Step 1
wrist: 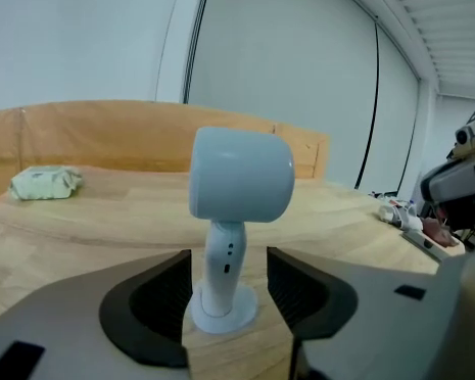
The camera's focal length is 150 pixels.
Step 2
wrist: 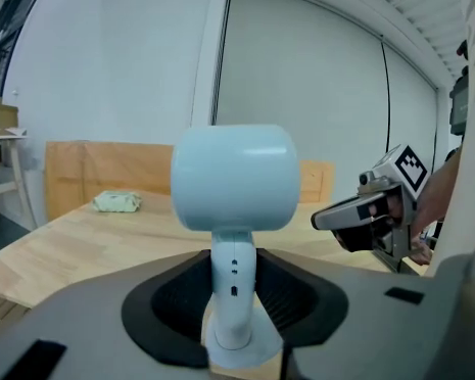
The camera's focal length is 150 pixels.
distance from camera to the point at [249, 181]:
8.1 cm
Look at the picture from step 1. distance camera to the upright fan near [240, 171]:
7.3 cm
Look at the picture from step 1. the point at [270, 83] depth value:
82.3 cm
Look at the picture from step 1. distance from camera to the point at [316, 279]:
5.5 cm
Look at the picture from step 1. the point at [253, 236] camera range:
28.3 cm
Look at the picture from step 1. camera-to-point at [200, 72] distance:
69.5 cm
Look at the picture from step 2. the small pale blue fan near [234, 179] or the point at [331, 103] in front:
the small pale blue fan near [234, 179]
